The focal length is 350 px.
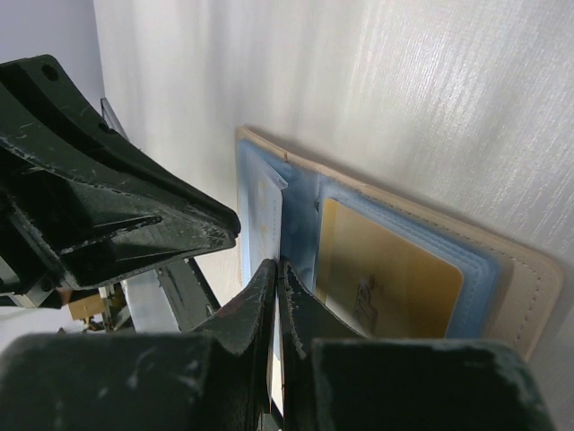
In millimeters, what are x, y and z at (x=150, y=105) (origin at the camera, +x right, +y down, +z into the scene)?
(-143, -118, 366)

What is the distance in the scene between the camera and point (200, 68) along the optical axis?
0.23 m

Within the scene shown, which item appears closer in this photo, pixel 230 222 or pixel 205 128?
pixel 230 222

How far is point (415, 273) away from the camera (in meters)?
0.10

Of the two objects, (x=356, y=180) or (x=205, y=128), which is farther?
(x=205, y=128)

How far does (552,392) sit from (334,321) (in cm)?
5.3

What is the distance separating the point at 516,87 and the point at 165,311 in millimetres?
481

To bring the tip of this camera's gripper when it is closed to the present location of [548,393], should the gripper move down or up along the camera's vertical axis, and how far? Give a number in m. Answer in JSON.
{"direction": "down", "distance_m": 0.021}

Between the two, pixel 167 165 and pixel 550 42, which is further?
pixel 167 165

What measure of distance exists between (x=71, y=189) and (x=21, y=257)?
0.04 meters

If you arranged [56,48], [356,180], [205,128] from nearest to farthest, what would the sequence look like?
[356,180]
[205,128]
[56,48]

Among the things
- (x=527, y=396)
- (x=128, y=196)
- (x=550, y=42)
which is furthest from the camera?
(x=128, y=196)

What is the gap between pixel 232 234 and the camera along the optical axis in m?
0.17

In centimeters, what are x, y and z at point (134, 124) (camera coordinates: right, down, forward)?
(-20.3, -12.5, 46.4)

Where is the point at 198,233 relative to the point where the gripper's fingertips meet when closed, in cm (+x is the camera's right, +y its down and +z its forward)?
(-3.8, -1.3, 1.5)

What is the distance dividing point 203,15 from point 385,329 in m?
0.20

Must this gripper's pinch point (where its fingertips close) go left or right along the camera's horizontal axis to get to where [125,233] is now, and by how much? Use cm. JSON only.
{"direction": "left", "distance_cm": 7.3}

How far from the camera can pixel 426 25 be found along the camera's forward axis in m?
0.09

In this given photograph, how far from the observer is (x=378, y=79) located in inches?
4.25

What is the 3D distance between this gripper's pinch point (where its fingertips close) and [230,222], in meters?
0.04

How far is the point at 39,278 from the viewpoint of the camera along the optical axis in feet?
0.53

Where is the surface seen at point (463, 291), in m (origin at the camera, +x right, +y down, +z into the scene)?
(0.046, 0.019, 0.092)

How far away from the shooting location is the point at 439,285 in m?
0.10

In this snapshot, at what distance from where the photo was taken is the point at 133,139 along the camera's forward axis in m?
0.49

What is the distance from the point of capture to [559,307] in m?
0.08

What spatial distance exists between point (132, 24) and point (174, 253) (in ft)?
1.04

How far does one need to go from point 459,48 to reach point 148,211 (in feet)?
0.44
